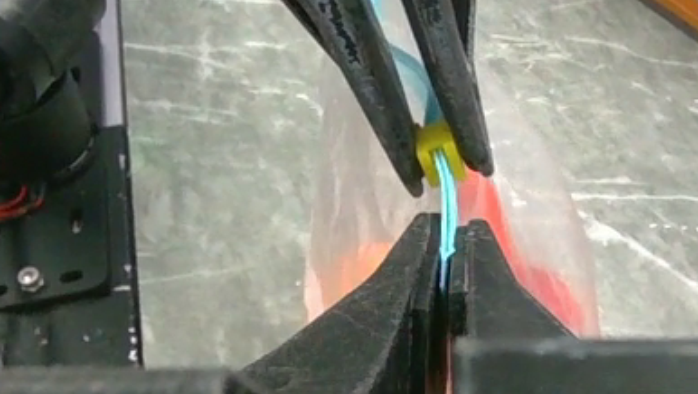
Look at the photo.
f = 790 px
Q1. At what distance from the camera does the point at (183, 262) appear?
A1. 45.1 cm.

Q2. depth from camera for the point at (94, 179)
A2. 47.1 cm.

Q3. The point at (284, 132) is less than 100 cm from camera, true? Answer yes or no.
A3. Yes.

Q4. Let me know the depth of the point at (203, 304).
A4. 43.5 cm.

Q5. Of the point at (413, 230) and the point at (315, 94), which is a longer way from the camera?
A5. The point at (315, 94).

Q6. what is distance of the point at (445, 168) to the camera
A6. 15.6 cm.

Q7. Please compute the straight-line distance between the point at (413, 230) and the point at (284, 132).
A7. 37.8 cm.

Q8. Please give distance of the point at (94, 179) from the point at (203, 304).
A8. 10.0 cm.

